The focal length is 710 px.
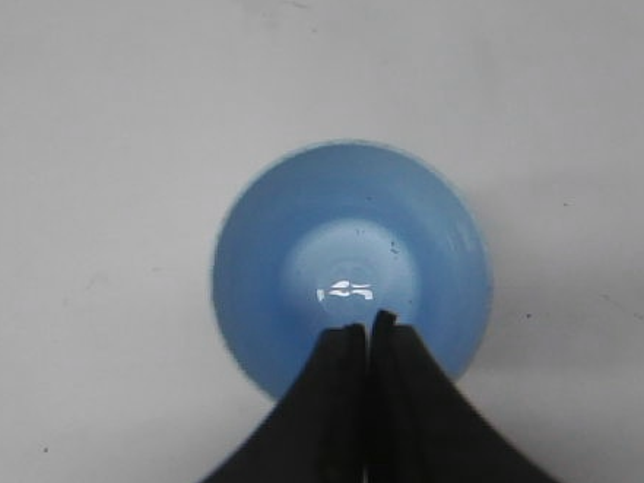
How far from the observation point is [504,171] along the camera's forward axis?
0.275m

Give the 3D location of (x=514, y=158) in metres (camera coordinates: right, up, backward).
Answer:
(0.075, 0.033, -0.275)

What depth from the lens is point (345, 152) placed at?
20.4 centimetres

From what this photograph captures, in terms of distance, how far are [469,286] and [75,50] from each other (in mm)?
184

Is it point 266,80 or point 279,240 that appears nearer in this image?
point 279,240

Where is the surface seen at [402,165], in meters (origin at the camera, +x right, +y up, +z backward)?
(0.023, 0.022, -0.204)

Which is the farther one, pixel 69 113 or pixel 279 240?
pixel 69 113

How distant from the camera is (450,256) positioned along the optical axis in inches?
8.57

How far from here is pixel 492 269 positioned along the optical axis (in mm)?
271

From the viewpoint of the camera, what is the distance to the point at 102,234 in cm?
27.7

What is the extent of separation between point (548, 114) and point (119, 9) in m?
0.175

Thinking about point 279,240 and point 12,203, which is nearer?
point 279,240

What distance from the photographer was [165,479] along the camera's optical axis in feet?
0.875

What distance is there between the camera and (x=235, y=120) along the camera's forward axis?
0.281m

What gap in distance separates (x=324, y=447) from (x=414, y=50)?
0.739 ft

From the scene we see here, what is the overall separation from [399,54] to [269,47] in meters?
0.052

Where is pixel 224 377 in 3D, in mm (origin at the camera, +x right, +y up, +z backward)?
(-36, -50, -270)

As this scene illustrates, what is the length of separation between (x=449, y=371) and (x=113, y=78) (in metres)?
0.175

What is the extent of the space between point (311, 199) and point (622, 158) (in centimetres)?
12.6

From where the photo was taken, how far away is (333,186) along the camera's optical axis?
234 millimetres

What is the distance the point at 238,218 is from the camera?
20.3 cm
